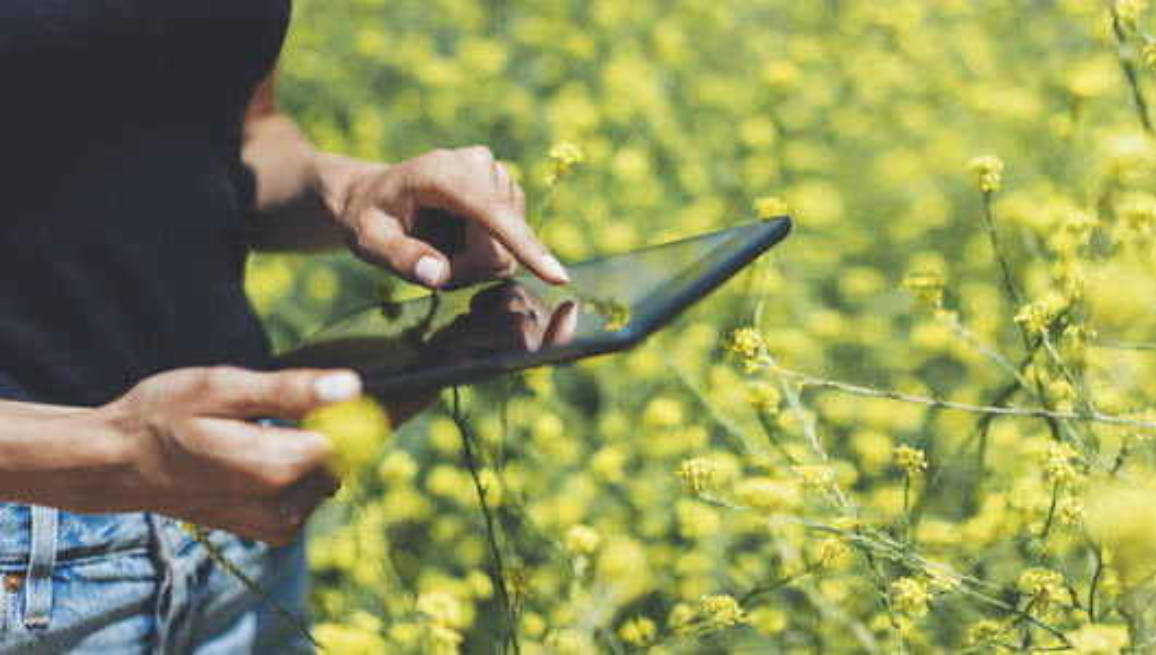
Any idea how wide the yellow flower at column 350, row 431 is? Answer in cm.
3.2

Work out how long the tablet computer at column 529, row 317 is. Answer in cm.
22.9

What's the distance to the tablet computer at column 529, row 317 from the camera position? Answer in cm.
54.4

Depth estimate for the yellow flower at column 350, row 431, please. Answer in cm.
45.5

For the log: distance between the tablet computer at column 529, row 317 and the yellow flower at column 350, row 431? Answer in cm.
11.6

